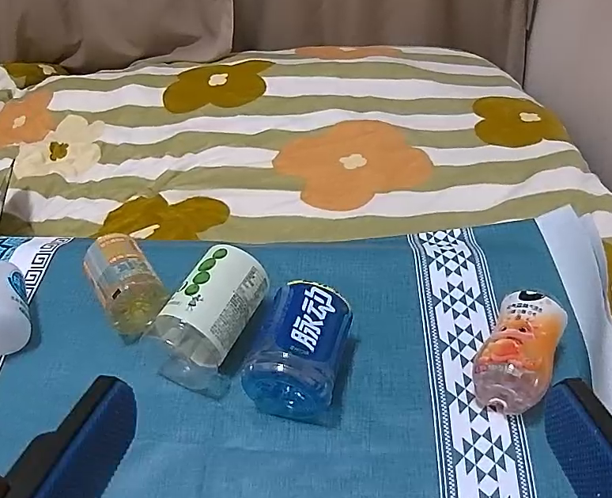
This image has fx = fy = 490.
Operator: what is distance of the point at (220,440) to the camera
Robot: About 33.9 cm
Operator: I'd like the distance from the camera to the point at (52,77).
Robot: About 125.8 cm
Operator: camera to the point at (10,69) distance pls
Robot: About 132.0 cm
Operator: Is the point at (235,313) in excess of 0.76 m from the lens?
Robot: No
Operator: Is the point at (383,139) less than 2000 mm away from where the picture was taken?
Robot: Yes
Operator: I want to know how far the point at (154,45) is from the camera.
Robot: About 135.5 cm
